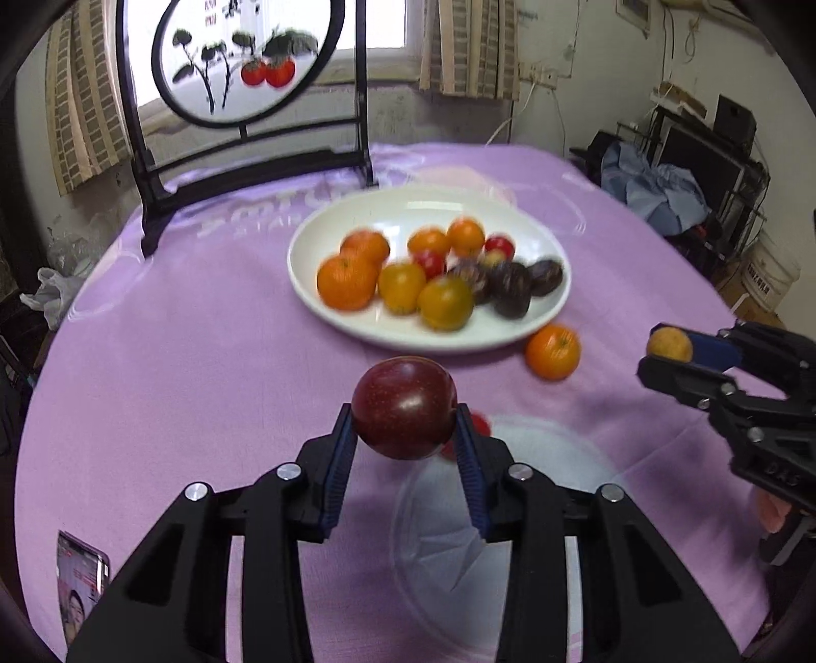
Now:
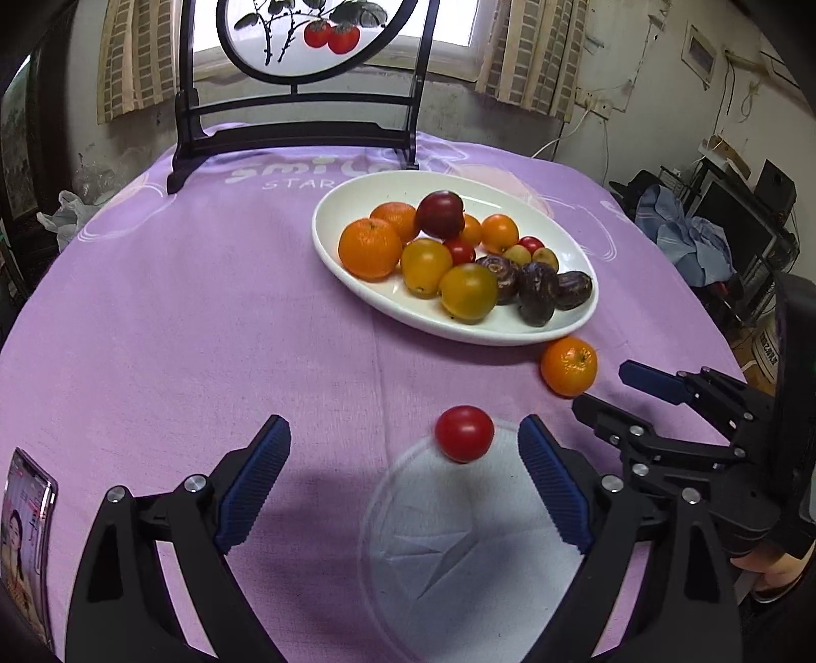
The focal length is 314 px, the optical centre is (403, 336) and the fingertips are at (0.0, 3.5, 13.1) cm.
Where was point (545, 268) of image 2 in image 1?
[514, 264]
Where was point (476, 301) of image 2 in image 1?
[454, 311]
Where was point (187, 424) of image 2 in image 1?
[213, 474]
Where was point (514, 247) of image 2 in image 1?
[482, 248]
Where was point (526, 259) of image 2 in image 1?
[494, 260]
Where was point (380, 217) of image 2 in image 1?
[350, 249]
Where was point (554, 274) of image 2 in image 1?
[524, 268]
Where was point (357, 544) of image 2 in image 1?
[389, 553]
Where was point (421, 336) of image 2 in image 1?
[410, 356]
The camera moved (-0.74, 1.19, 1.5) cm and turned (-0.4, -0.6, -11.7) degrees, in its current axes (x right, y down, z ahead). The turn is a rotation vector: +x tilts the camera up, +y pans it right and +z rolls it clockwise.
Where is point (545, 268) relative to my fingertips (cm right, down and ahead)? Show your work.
Match in image 1: (514, 264)
Lens distortion: too large to triangulate
Depth by eye ~ 21.3 cm
Right of the camera ~ 10.6 cm
Down from the camera ~ -5.0 cm
Offset = (right, down, depth) - fingertips = (10.6, -5.0, 21.3) - (0.0, 3.5, 13.1) = (10.6, -8.5, 8.2) cm
Between the fingers? no
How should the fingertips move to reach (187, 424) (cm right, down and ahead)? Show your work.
Match in image 1: (213, 474)
Lens distortion: too large to triangulate
Depth by eye ~ 14.6 cm
Right of the camera ~ -12.6 cm
Down from the camera ~ 5.1 cm
Offset = (right, down, depth) - fingertips = (-12.6, 5.1, 14.6) - (0.0, 3.5, 13.1) = (-12.6, 1.6, 1.5) cm
Between the fingers? no
